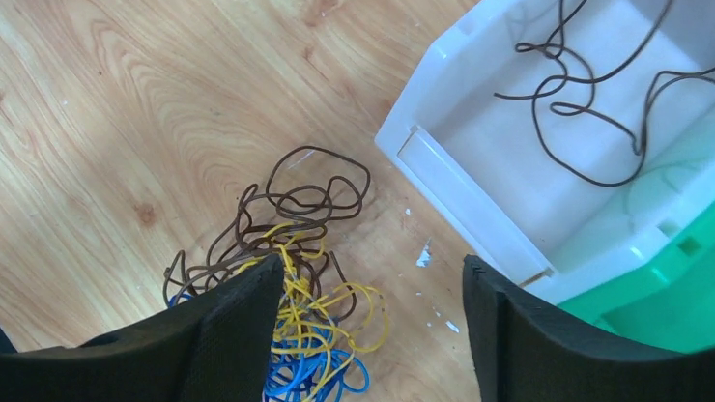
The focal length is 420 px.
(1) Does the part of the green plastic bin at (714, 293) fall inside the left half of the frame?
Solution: no
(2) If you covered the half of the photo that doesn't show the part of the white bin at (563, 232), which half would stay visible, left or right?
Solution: right
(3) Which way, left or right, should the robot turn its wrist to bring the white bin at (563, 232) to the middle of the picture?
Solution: right
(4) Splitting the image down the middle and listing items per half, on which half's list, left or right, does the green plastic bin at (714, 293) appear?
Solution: right
